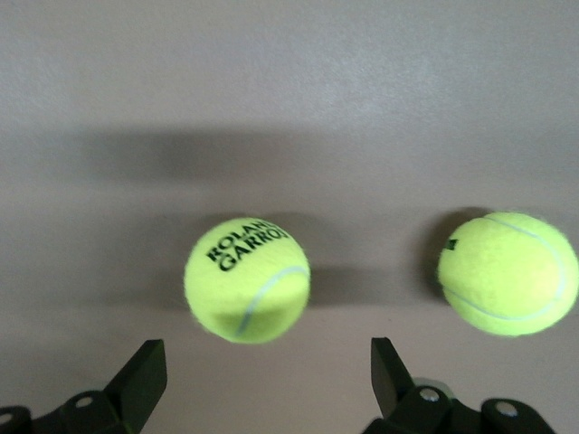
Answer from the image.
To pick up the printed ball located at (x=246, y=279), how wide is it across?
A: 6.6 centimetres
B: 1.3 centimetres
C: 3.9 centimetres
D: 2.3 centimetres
A
